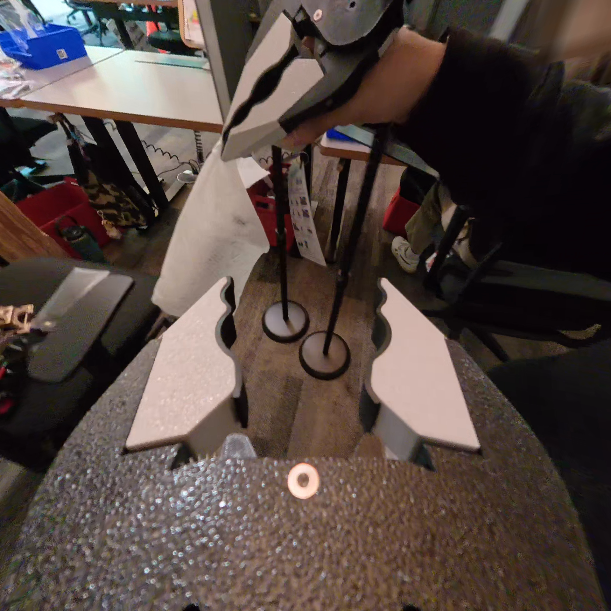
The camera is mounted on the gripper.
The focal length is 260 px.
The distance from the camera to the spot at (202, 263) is 248 millimetres.
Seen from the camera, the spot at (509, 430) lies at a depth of 63 millimetres.
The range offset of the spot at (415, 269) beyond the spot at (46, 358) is 1069 millimetres.
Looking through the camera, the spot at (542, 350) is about 1295 millimetres away.
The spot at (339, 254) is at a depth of 1654 millimetres.
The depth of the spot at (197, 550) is 42 millimetres.
